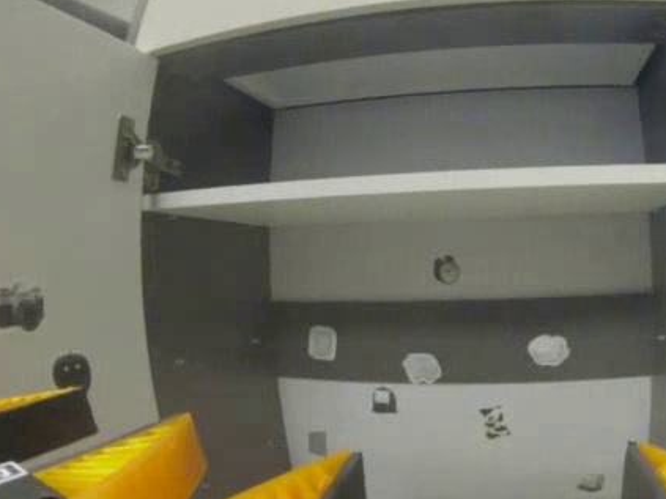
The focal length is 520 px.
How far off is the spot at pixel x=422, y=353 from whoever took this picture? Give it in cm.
56.9 centimetres

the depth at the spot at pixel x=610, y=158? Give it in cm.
51.2 centimetres

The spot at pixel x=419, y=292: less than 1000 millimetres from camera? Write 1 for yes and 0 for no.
1

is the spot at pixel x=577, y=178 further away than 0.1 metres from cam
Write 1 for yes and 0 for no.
1

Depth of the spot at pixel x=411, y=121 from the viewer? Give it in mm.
595 millimetres

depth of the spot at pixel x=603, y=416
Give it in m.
0.505 metres

